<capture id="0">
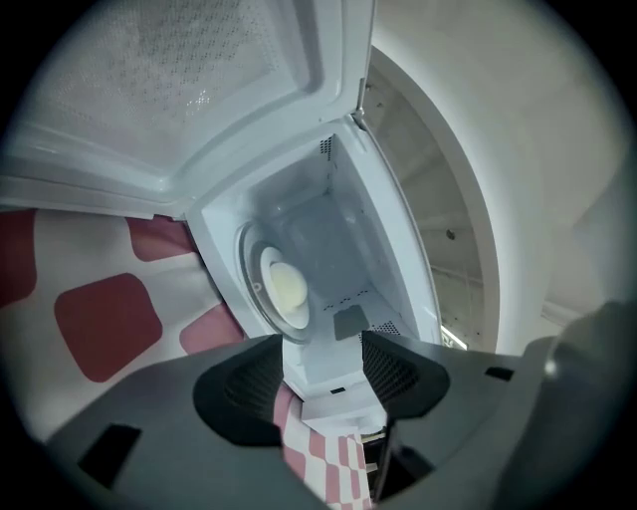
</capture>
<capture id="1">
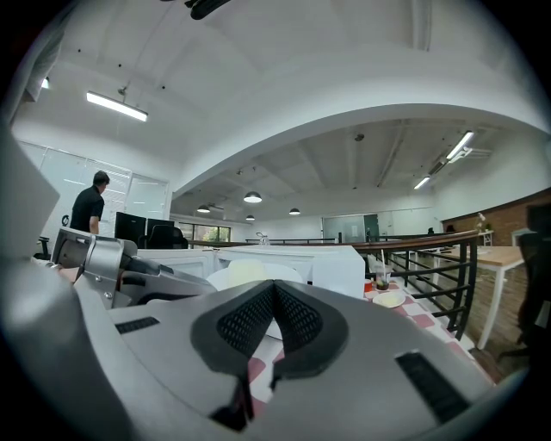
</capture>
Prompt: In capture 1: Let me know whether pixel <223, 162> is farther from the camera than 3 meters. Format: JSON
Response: {"value": false}

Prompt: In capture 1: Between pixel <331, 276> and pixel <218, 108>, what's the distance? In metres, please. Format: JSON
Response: {"value_m": 3.345}

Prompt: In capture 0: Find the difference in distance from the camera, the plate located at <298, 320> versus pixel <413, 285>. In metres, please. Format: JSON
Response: {"value_m": 0.076}

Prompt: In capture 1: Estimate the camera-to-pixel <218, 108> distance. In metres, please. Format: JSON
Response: {"value_m": 2.095}

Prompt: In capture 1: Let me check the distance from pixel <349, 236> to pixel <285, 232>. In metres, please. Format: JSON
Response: {"value_m": 2.690}

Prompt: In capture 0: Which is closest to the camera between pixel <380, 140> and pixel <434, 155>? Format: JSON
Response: {"value": "pixel <434, 155>"}

